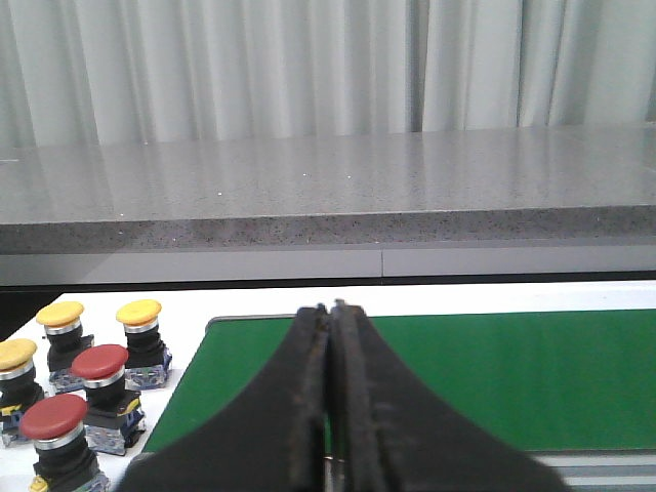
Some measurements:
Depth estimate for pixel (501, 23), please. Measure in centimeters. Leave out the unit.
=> 113
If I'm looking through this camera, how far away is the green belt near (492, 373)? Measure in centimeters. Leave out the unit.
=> 34
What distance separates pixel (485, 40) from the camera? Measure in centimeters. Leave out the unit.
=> 115
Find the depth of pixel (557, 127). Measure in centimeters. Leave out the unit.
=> 117
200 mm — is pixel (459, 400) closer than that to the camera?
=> No
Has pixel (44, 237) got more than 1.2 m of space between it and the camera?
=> No
